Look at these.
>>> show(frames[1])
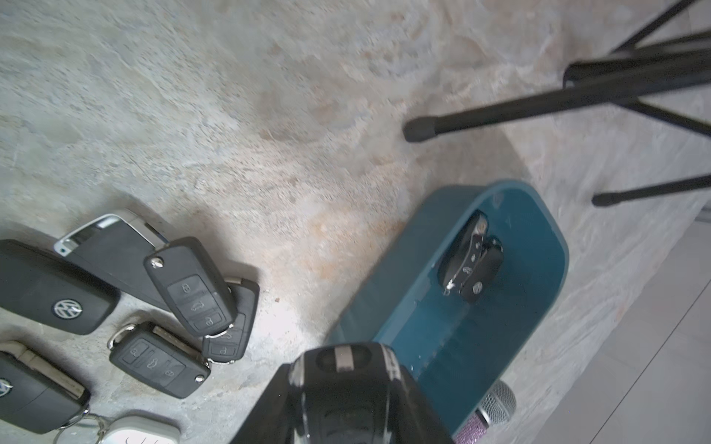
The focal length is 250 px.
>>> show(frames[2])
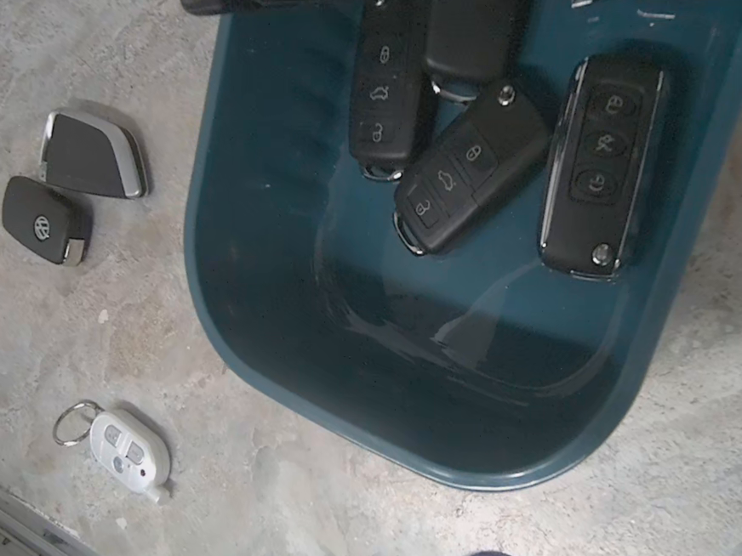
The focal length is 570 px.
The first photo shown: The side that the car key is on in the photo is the left.
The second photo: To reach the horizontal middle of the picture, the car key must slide left.
